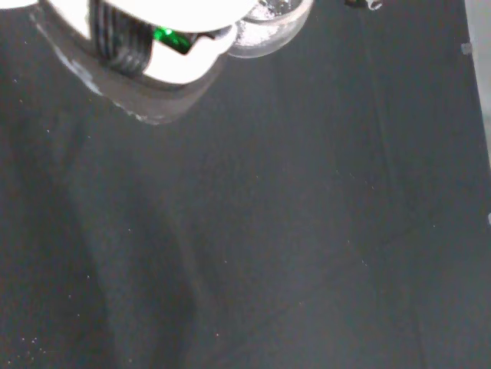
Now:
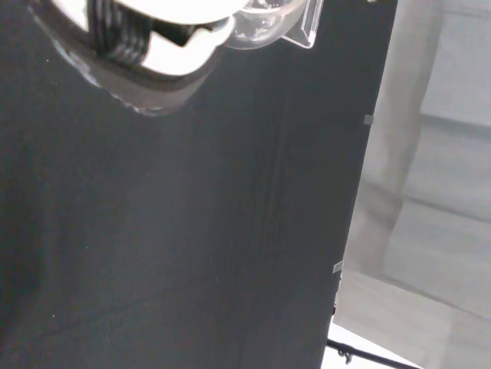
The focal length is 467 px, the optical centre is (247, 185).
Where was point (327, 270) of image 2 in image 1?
[483, 223]
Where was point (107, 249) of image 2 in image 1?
[243, 259]
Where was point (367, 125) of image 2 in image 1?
[468, 54]
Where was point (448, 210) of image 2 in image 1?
out of view
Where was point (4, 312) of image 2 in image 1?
[171, 342]
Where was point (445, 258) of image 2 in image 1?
out of view
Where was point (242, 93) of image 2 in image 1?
[318, 68]
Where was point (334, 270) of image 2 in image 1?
[490, 222]
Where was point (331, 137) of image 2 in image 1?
[432, 80]
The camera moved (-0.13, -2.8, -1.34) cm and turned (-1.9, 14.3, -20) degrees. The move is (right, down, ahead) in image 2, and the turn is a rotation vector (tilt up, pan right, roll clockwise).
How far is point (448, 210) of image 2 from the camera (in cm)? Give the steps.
In image 1: out of view, so can't triangulate
Depth by eye ≈ 107.0 cm
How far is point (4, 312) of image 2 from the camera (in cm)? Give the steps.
In image 1: (171, 342)
Lens distortion: small
Without the rotation = (171, 342) rotated by (1.9, -14.3, 20) degrees = (-5, 279)
Parallax in y = 279 - 312 = -33 px
Pixels from centre = 279 - 185 = 94 px
Depth = (focal length * move down - pixels from centre * move ahead) / parallax = (467 * (-2.8) - 94 * (-1.34)) / (-33) = (-1307.6 - (-125.96)) / (-33) = -1181.64 / (-33) = 35.8 cm
